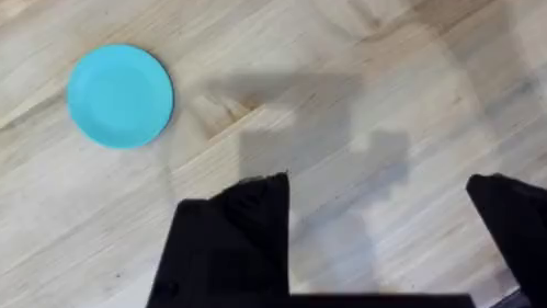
distance camera to pixel 203,164: 46.4 cm.
pixel 173,79 depth from viewpoint: 45.7 cm.
pixel 364,117 camera depth: 46.1 cm.
